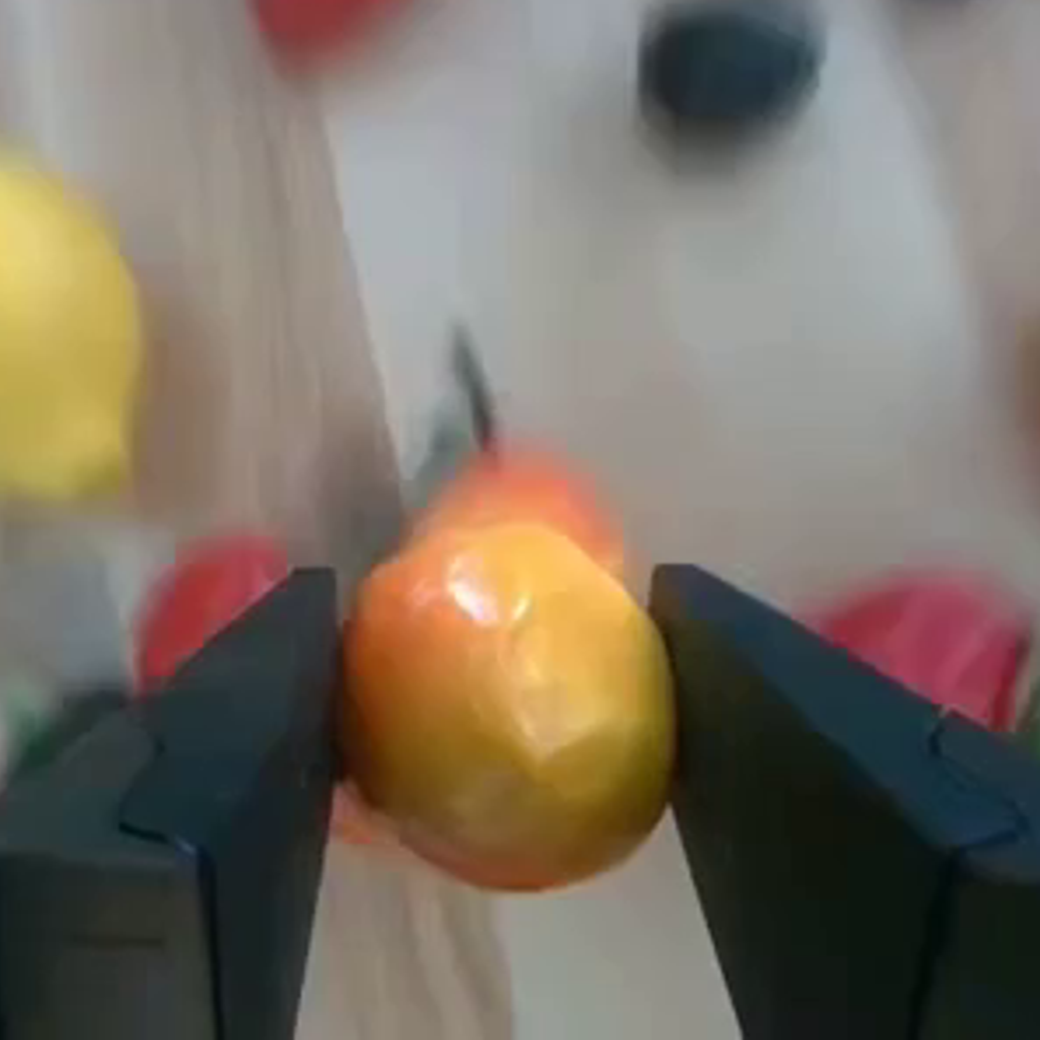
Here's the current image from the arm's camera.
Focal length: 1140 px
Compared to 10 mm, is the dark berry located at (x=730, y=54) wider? Yes
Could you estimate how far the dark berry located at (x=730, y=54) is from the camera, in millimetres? About 161 mm
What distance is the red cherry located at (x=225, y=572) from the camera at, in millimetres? About 145 mm
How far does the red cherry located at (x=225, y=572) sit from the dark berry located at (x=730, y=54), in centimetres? About 10.1 cm
